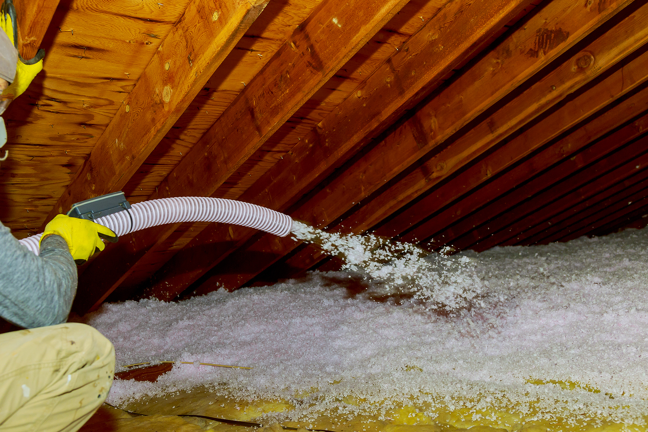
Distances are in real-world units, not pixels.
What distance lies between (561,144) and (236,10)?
2.16m

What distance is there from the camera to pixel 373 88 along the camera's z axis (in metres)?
1.83

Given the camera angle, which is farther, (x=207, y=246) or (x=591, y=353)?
(x=207, y=246)

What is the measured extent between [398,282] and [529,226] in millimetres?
1190

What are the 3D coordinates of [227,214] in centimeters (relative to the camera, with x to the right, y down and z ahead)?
(-34, 0, 168)

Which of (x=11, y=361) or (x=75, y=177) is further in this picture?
(x=75, y=177)

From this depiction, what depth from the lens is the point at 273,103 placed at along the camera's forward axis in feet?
5.35

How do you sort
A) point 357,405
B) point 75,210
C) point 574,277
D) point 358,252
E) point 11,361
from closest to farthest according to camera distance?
point 11,361
point 75,210
point 357,405
point 574,277
point 358,252

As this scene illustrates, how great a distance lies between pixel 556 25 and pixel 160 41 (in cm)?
125

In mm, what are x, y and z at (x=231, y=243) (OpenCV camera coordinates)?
(-522, 155, 2699)

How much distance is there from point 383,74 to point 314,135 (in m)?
0.44

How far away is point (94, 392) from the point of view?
3.33 feet

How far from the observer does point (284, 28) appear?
1.52 metres

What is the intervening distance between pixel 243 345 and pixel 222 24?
5.54ft

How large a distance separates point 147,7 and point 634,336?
2032 millimetres

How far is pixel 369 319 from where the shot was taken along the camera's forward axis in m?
2.55

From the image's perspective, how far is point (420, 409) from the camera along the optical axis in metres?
1.59

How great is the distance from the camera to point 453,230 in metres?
3.67

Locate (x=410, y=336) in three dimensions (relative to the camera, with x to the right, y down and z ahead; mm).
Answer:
(404, 565, 2258)

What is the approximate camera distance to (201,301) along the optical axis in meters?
3.33

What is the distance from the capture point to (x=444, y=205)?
113 inches

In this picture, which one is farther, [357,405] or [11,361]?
[357,405]

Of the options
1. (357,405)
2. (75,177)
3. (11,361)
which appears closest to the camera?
(11,361)
